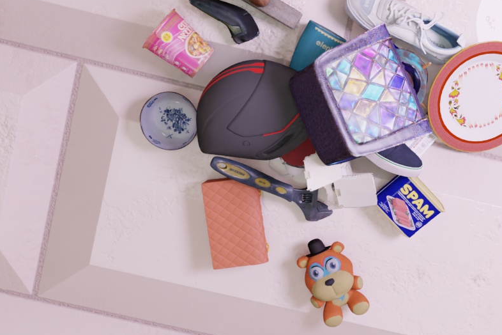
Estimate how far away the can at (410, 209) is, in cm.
116.3
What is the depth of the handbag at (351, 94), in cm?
100.3
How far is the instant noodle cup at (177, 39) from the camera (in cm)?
111.4
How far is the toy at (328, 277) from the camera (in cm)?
117.0
